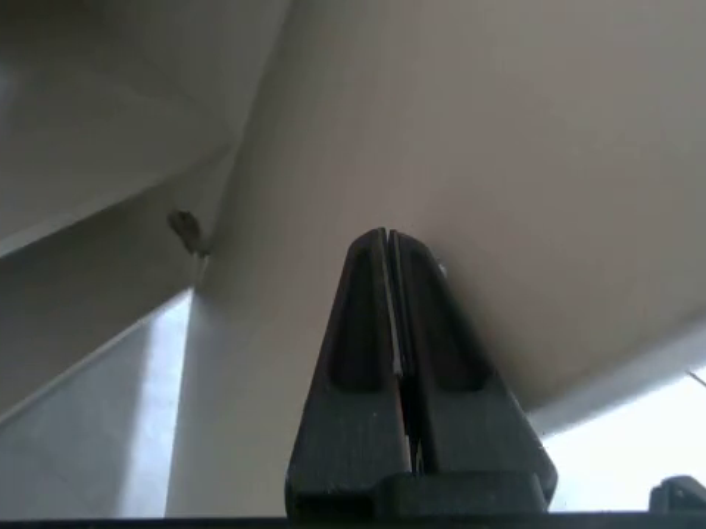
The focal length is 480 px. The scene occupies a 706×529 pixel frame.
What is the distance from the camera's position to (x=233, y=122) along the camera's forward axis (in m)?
0.503

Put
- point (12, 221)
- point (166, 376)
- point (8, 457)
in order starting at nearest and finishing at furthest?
point (12, 221) < point (8, 457) < point (166, 376)

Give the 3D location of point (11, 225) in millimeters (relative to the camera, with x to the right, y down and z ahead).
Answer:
(-250, -29, 349)

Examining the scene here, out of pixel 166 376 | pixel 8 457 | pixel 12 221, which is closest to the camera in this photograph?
pixel 12 221

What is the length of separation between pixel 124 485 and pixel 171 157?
1.519 feet

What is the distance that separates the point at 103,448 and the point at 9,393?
0.161 m

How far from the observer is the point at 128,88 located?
47.7 cm

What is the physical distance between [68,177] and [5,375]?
0.957ft

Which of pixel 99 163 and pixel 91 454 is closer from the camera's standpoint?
pixel 99 163

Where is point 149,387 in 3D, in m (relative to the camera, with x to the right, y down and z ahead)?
(-0.306, 0.185, 0.718)

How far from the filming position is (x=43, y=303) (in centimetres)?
59.0

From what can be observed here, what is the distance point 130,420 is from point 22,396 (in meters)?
0.169

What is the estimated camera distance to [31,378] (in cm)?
54.8

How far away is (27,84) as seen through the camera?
16.39 inches

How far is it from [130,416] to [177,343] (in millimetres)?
136

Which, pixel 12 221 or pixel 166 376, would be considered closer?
pixel 12 221

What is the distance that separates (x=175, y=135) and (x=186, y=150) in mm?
20

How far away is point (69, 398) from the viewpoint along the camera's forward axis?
2.134 feet

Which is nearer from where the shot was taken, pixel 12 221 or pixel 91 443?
pixel 12 221

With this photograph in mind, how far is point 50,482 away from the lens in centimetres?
59.3

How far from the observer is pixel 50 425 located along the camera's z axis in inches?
24.53

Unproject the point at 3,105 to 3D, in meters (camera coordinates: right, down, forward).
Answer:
(-0.287, -0.131, 0.393)

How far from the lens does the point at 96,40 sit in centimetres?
49.3
